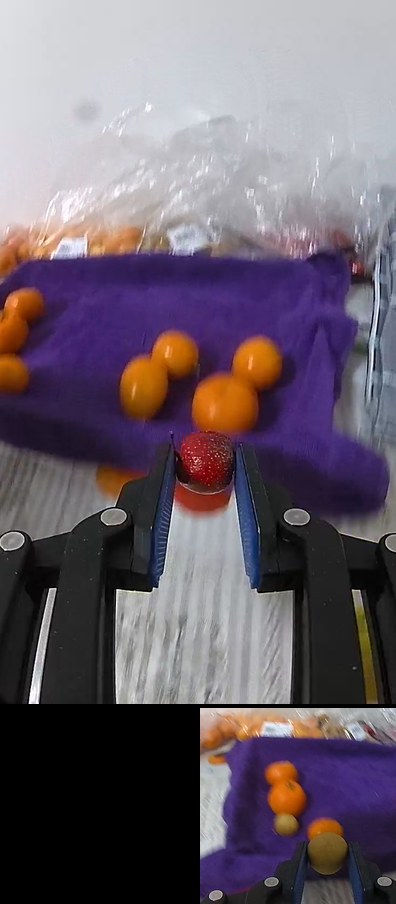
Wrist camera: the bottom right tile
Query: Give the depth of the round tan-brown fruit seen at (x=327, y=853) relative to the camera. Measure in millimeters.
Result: 109 millimeters
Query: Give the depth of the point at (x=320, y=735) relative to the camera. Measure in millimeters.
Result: 327 millimeters
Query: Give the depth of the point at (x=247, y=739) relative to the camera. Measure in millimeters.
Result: 276 millimeters
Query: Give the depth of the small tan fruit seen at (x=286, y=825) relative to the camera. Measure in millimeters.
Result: 190 millimeters
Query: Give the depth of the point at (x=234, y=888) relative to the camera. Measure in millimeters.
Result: 152 millimeters
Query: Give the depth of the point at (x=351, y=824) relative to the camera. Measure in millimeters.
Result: 219 millimeters
